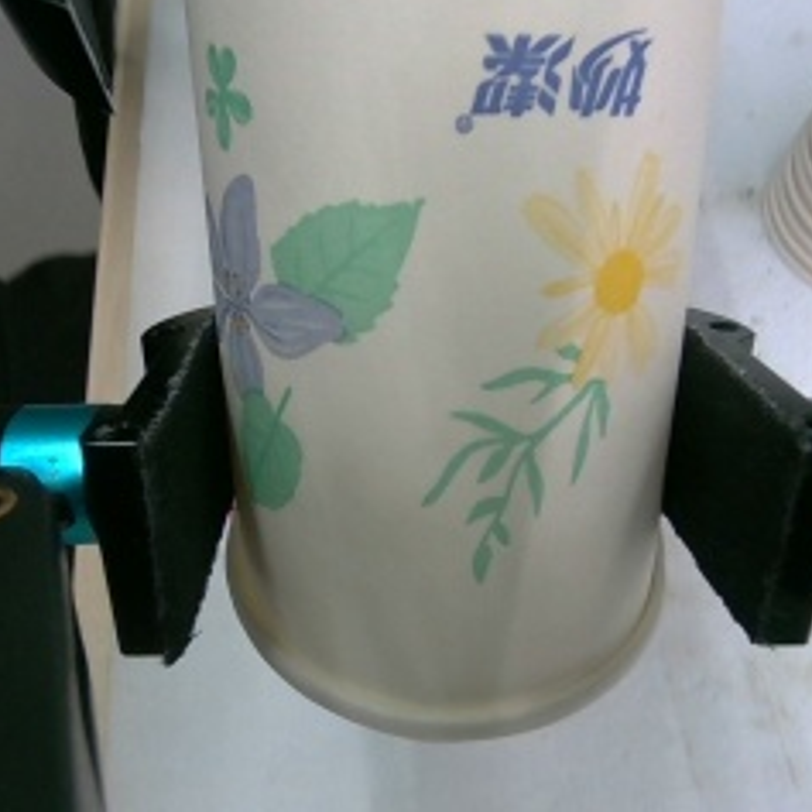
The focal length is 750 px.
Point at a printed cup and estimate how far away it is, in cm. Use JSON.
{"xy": [453, 135], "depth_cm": 6.9}
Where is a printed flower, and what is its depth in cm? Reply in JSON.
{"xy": [265, 310], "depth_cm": 8.2}
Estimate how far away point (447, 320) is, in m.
0.076
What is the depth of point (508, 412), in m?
0.080
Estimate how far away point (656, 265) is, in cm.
8.1
